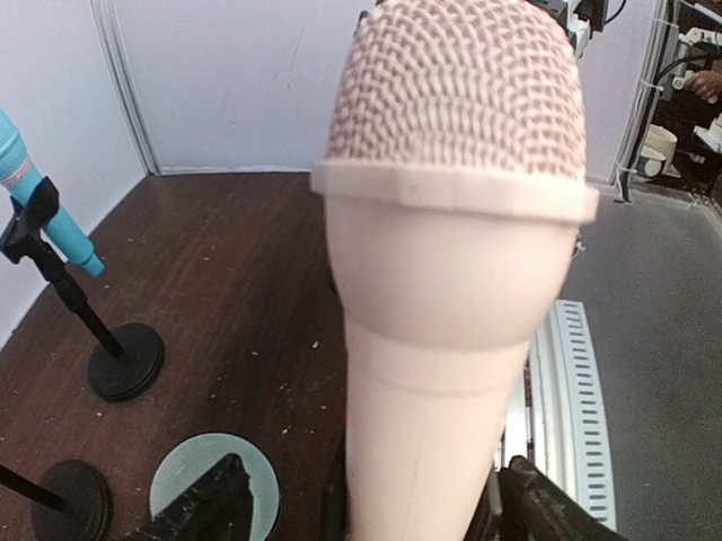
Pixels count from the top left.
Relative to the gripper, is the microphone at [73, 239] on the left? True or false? true
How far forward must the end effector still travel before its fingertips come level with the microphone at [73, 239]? About 23.1 centimeters along the axis.
